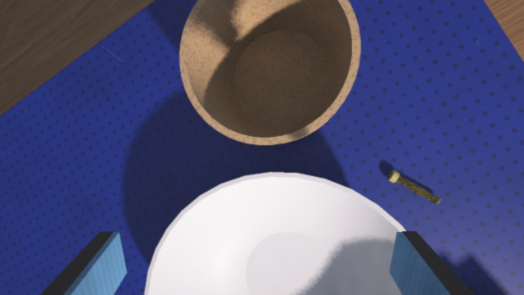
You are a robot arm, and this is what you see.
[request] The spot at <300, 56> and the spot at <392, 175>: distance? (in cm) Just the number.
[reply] 12.0
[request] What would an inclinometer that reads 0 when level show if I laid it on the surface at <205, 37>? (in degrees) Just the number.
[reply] 88
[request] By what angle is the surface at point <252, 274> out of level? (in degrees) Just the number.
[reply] 0
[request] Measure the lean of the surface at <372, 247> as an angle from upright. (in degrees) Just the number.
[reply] 45
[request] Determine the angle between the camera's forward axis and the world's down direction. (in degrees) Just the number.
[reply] 11
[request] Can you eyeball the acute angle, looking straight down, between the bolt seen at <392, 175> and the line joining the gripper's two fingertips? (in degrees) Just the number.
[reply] 30
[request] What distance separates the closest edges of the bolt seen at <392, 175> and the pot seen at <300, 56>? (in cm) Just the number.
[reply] 6.8
